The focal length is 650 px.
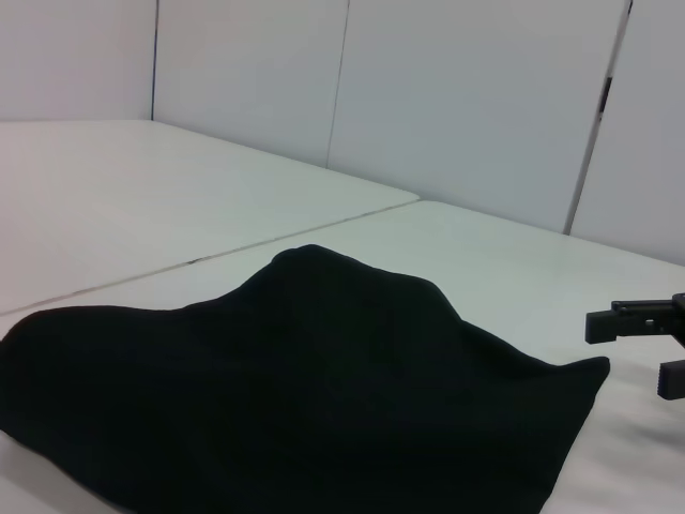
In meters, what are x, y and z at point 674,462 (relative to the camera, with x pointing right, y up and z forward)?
(0.189, -0.112, 0.367)

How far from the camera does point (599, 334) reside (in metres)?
0.396

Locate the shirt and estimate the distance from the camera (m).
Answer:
(300,395), 0.362 m

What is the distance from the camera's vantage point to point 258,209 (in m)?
0.765

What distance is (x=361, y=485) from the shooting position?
0.310 m

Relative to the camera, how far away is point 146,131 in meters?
1.128

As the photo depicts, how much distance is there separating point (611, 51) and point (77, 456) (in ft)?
2.419

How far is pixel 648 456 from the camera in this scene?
0.370 metres

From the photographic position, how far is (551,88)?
0.828m

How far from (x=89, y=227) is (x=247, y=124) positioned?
1.813ft

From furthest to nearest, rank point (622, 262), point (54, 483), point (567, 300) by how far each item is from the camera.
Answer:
point (622, 262), point (567, 300), point (54, 483)

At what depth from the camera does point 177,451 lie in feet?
1.010

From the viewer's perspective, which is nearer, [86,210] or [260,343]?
[260,343]

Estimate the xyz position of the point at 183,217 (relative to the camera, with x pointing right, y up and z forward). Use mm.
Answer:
(-160, 46, 689)

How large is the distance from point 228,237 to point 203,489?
1.263ft

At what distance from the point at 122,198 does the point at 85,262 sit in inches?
8.12

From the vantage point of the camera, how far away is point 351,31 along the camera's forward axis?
3.189 feet

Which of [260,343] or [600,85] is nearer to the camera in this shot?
[260,343]
